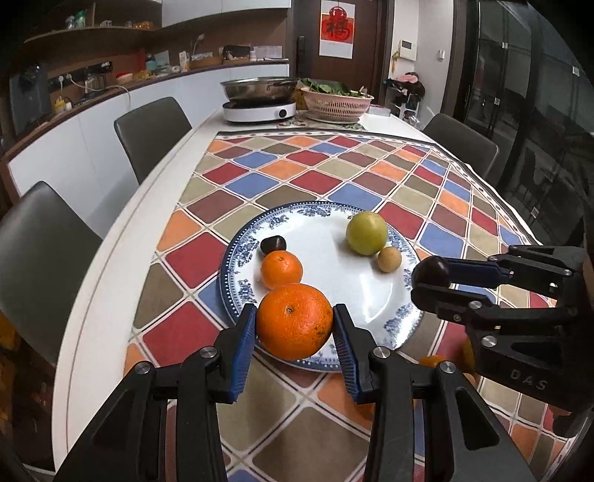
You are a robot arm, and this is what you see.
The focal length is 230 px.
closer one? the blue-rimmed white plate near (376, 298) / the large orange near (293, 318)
The large orange
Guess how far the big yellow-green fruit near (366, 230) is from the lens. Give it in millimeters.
236 millimeters
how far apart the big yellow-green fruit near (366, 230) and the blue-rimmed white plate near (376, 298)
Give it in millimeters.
73 millimeters
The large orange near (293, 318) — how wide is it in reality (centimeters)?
3.8 centimeters
